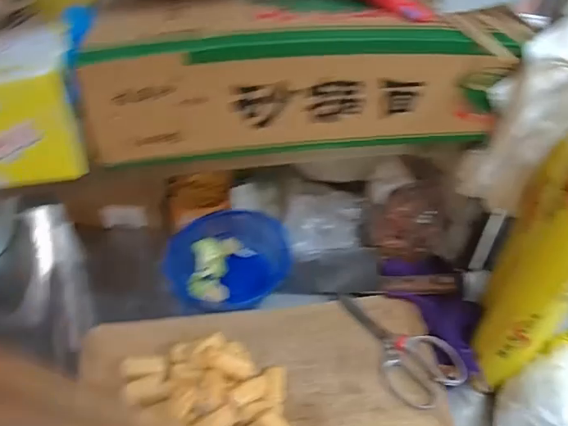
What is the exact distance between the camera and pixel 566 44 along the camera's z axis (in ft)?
1.427

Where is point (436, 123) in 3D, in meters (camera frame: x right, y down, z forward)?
(0.168, -0.101, 0.536)

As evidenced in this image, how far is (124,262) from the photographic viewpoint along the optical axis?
33.90 inches

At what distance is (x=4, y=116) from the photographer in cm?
42.9

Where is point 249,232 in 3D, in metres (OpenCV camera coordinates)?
(-0.053, 0.030, 0.786)

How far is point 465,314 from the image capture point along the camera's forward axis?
728mm

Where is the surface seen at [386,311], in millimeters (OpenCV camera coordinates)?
(146, 141, 702)

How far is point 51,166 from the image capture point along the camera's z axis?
1.583 ft

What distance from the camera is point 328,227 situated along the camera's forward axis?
0.818m

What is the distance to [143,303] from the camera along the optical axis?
0.850 m

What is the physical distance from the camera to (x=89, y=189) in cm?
81.7

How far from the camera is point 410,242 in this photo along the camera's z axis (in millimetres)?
756
